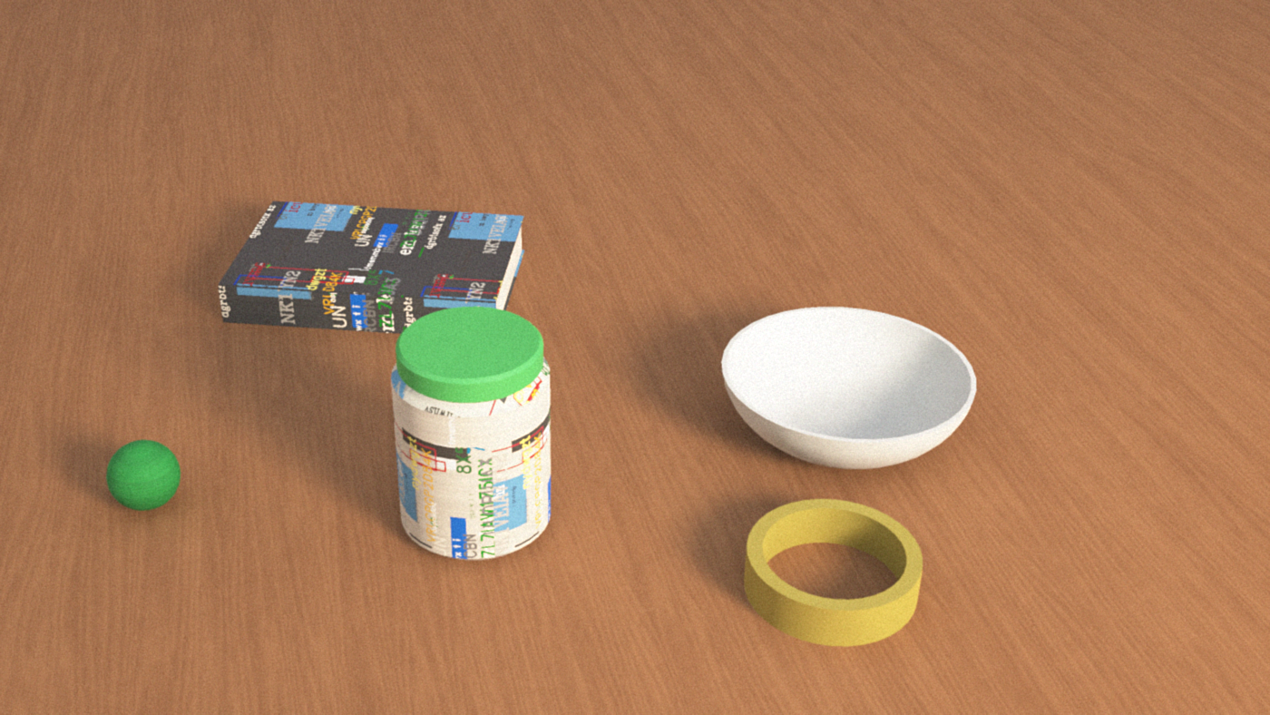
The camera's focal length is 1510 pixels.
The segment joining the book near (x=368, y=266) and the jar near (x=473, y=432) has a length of 307 millimetres.
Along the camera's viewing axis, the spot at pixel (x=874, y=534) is 830 millimetres out.
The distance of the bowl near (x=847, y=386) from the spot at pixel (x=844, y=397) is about 12 millimetres.
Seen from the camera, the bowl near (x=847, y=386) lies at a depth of 973 millimetres.
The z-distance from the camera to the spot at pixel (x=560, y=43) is 1511 millimetres.
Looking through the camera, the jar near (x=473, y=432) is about 773 millimetres away.
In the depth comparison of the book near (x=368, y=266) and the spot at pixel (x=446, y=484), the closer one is the spot at pixel (x=446, y=484).
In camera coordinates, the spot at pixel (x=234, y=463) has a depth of 896 millimetres.
